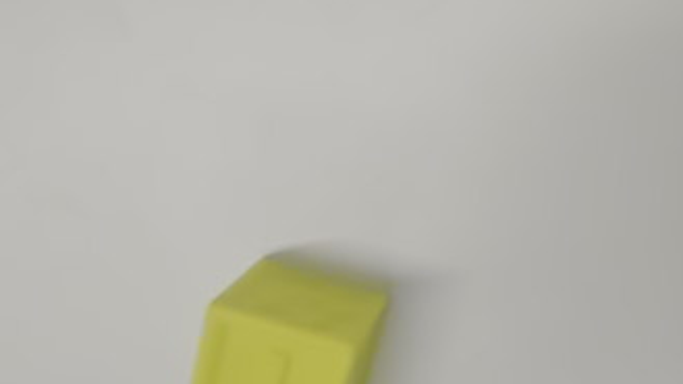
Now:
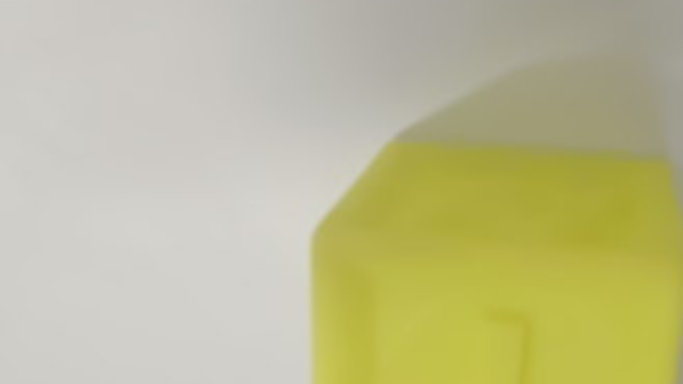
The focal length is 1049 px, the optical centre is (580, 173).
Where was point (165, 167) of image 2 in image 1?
[152, 249]
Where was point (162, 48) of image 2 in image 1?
[165, 197]
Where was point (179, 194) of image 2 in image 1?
[156, 262]
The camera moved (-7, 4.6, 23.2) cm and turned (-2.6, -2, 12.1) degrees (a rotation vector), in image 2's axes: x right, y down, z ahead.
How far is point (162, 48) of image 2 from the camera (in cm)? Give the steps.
In image 1: (165, 197)
Lens distortion: small
With the camera's turn undone = (165, 197) rotated by (2.6, 2, -12.1) degrees = (216, 231)
Shift in y = 231 - 48 = 183 px
Pixels from centre = 231 - 173 = 58 px
Depth = (focal length × move down - pixels from centre × move ahead) / shift = (1049 × 4.6 - 58 × 23.2) / 183 = (4825.4 - 1345.6) / 183 = 3479.8 / 183 = 19.0 cm
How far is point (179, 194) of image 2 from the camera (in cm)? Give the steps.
In image 1: (156, 262)
Lens distortion: small
With the camera's turn undone = (156, 262) rotated by (2.6, 2, -12.1) degrees = (222, 295)
Shift in y = 295 - 194 = 101 px
Pixels from centre = 295 - 173 = 122 px
Depth = (focal length × move down - pixels from centre × move ahead) / shift = (1049 × 4.6 - 122 × 23.2) / 101 = (4825.4 - 2830.4) / 101 = 1995 / 101 = 19.8 cm
